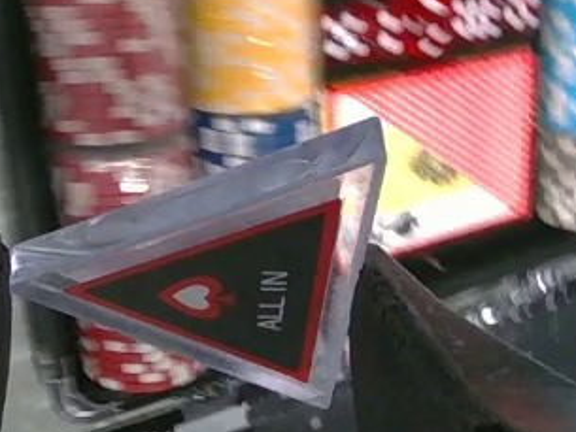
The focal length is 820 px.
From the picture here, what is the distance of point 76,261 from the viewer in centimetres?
14.9

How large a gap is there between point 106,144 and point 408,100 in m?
0.114

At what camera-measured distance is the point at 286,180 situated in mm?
142

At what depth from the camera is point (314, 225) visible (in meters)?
0.145

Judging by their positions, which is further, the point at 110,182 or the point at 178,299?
the point at 110,182

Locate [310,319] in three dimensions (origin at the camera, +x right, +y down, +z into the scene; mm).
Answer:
(4, 19, 155)

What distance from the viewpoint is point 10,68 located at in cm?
21.5

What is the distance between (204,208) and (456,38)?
169 millimetres

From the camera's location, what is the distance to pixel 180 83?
22.0 centimetres

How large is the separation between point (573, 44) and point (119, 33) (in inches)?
6.97

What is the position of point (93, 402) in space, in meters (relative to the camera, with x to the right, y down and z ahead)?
(-0.059, 0.056, 0.247)

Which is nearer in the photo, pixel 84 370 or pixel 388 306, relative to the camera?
pixel 388 306

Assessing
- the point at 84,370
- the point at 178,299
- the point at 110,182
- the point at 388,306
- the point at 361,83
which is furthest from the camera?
the point at 361,83

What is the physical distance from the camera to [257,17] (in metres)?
0.221

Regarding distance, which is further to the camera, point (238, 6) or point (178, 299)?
point (238, 6)

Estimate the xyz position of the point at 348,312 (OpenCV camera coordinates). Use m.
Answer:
(0.011, 0.018, 0.155)

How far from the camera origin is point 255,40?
0.223 m

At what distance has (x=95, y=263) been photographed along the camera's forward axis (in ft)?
0.487

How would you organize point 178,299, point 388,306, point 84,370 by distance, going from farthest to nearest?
point 84,370, point 178,299, point 388,306

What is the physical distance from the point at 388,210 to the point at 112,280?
6.14 inches

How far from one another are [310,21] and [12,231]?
0.112m

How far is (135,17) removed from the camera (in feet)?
0.666

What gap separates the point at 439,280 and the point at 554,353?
0.438 feet
